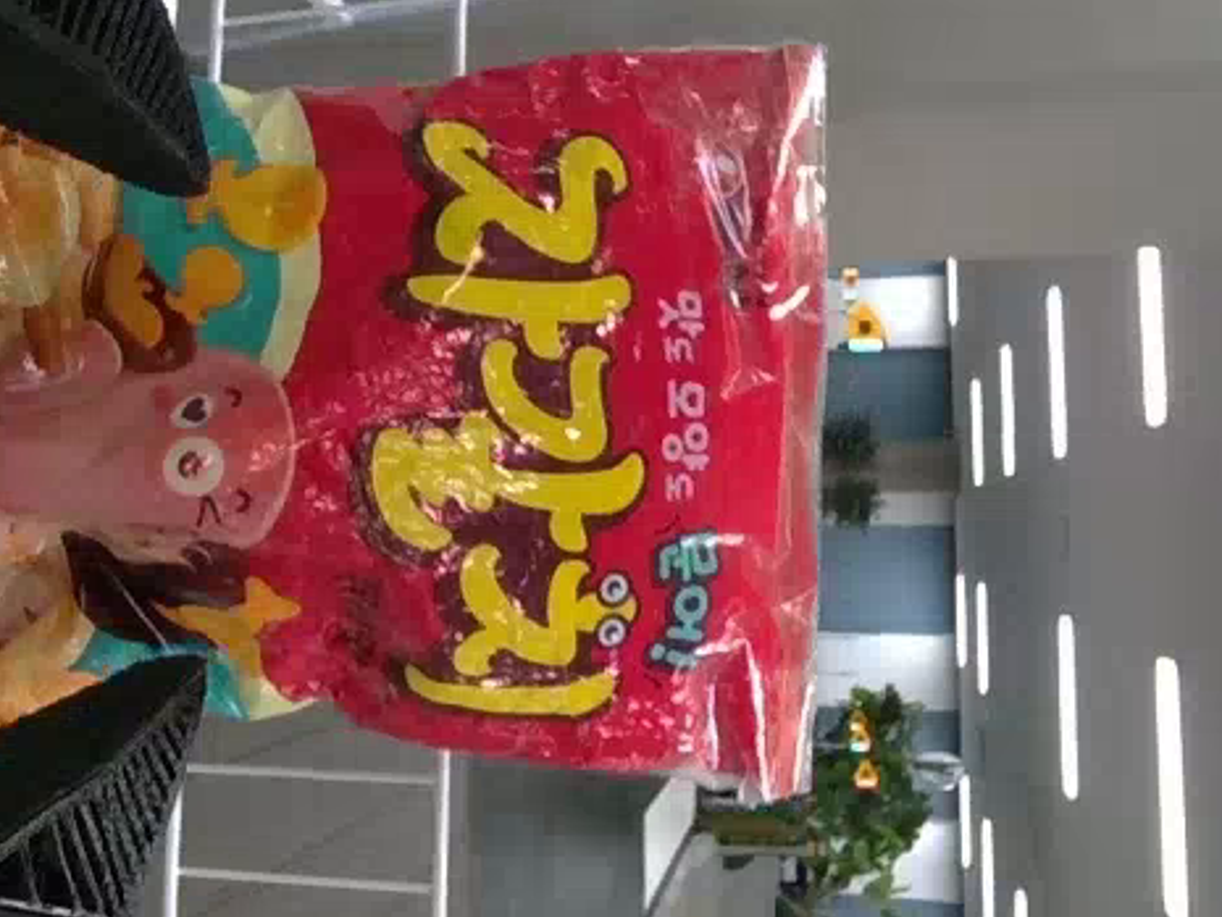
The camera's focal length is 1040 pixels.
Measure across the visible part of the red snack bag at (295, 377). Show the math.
Physical size ≈ 13.0 cm
Edge pixels: (295, 93), (295, 700)
Apparent size = 700 - 93 = 607 px
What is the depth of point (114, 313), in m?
0.20
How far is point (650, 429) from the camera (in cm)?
21.0
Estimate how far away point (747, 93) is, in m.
0.24
